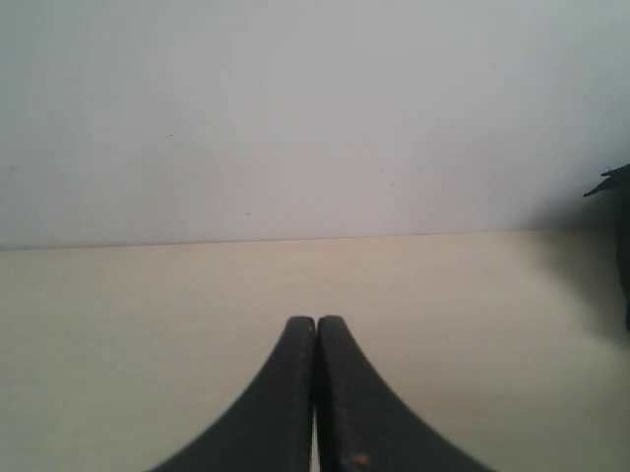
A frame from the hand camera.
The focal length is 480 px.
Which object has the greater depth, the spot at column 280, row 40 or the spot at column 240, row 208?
The spot at column 240, row 208
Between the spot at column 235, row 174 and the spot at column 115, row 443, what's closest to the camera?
The spot at column 115, row 443
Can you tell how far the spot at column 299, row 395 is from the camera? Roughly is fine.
3 in
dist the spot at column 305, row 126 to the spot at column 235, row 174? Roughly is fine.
5 in
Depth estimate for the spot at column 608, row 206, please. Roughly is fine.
28 in
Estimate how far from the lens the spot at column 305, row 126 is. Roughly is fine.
26 in
